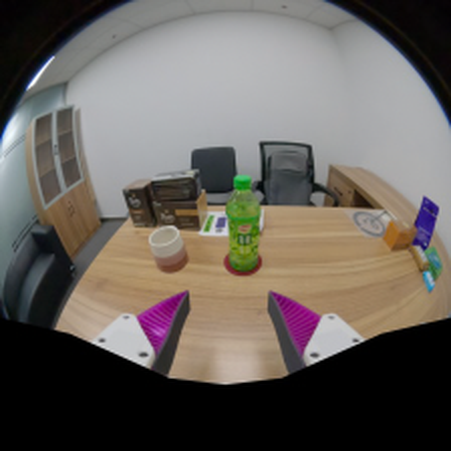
The breadth of the green bottle is about 2.2 inches.
